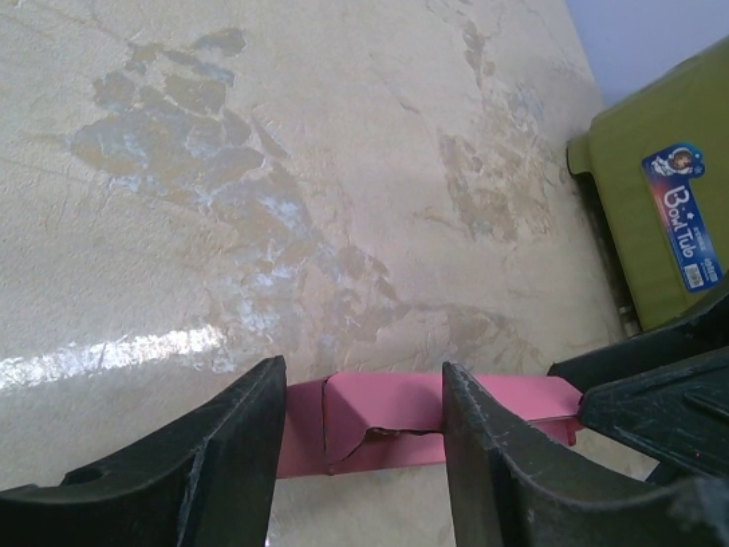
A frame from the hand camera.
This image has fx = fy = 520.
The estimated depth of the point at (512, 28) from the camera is 0.518 m.
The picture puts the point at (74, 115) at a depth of 0.200 m.
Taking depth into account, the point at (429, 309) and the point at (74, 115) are 0.192 m apart.
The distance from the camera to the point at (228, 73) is 0.256 m.
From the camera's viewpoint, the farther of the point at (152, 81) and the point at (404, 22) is the point at (404, 22).
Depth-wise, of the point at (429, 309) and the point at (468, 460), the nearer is the point at (468, 460).
